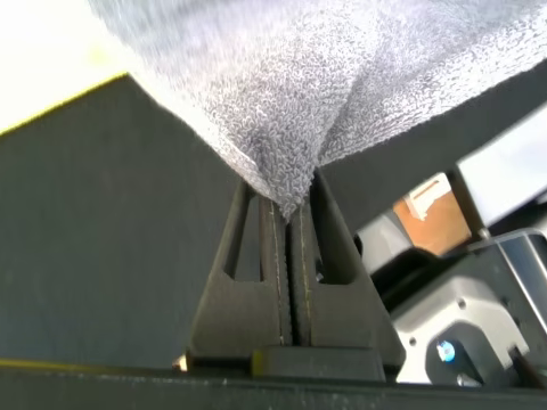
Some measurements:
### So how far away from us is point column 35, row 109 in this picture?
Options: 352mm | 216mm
216mm

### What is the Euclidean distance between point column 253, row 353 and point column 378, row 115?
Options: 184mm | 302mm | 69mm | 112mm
112mm

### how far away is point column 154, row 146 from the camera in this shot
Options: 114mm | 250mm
250mm

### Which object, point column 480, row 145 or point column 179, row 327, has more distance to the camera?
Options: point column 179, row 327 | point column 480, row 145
point column 480, row 145

